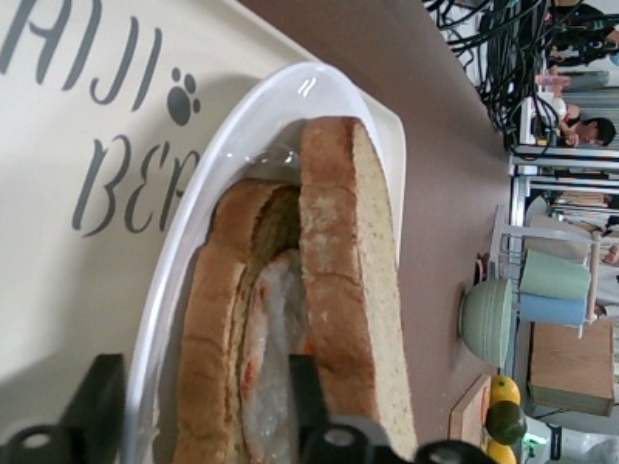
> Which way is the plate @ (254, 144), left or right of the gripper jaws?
right
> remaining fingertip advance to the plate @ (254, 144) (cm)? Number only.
5.7
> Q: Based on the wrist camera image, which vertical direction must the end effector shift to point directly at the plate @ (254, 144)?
up
